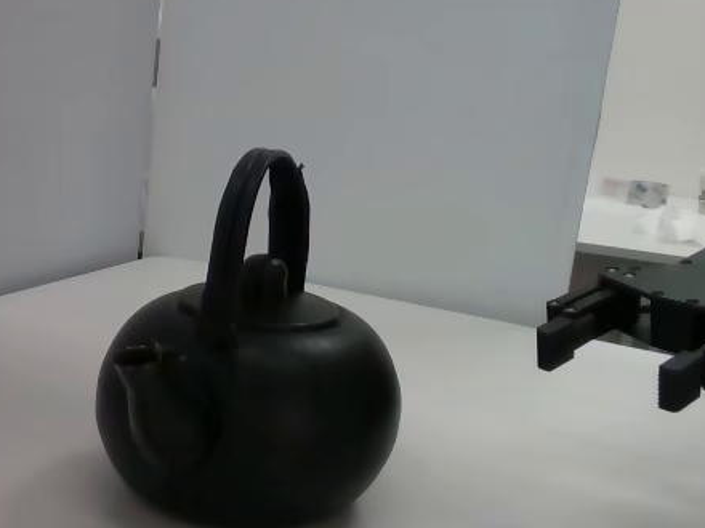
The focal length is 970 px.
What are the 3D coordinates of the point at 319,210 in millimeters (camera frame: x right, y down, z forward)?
(-30, -49, 880)

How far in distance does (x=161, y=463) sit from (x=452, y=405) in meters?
0.265

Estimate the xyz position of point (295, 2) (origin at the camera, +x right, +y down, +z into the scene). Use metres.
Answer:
(-0.050, -0.229, 0.848)

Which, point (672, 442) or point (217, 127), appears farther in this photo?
point (217, 127)

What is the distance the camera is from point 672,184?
2.457 meters

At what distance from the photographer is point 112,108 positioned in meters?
0.831

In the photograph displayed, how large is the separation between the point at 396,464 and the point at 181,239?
479 millimetres

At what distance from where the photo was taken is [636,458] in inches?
21.55

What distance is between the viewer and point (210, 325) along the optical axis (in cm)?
38.0

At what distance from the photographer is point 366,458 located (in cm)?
40.4

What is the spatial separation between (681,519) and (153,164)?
596 millimetres

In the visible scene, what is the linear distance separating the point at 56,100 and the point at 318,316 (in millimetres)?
426

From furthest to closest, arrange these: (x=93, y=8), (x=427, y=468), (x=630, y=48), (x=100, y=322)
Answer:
(x=630, y=48) > (x=93, y=8) > (x=100, y=322) > (x=427, y=468)

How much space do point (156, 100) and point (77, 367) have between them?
1.246 ft

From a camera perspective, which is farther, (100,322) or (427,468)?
(100,322)

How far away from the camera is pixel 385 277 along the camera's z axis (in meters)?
0.873

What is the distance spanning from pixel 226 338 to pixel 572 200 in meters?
0.498

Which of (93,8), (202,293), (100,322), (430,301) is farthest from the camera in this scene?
(430,301)

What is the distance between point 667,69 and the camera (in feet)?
7.942

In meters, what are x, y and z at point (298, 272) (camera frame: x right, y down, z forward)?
(-0.025, 0.004, 0.455)

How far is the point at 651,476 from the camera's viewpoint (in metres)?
0.525

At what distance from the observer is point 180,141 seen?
0.902 m
